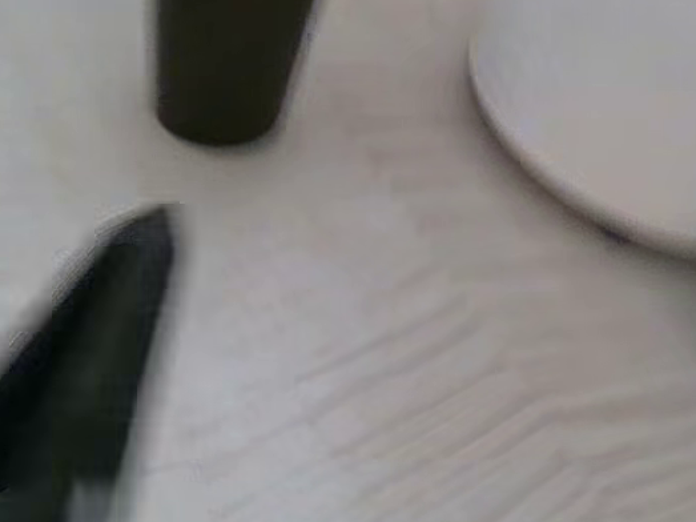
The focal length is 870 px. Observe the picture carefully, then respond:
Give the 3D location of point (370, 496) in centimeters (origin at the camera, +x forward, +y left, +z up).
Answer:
(30.3, -0.8, -8.2)

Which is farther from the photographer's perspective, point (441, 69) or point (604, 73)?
point (441, 69)

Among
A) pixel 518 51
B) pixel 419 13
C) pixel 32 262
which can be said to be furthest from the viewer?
pixel 419 13

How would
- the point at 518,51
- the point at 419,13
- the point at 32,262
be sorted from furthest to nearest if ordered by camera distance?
the point at 419,13 → the point at 518,51 → the point at 32,262

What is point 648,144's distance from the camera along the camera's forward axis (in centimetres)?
37.3

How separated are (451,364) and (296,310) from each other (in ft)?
0.218

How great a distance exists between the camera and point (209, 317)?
1.112ft

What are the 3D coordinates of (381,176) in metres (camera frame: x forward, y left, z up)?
(0.417, -0.016, 0.040)

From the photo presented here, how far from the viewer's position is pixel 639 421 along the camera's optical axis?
353 mm

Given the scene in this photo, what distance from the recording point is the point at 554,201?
43.4 centimetres

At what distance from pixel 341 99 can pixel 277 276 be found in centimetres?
12.9

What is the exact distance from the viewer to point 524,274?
1.292 feet

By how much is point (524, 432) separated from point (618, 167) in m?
0.131

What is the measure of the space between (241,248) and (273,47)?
8.4cm

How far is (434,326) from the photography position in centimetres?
36.1

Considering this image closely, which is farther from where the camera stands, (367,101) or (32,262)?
(367,101)

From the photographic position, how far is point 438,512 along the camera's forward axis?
30.5 cm

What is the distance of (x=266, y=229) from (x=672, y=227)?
0.187m

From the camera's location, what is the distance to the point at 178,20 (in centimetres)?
35.0

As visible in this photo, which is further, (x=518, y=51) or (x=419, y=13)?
(x=419, y=13)

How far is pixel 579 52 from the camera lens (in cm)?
37.6

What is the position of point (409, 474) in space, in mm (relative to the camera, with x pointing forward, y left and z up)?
(312, -22, -77)

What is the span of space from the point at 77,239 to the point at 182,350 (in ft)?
0.216
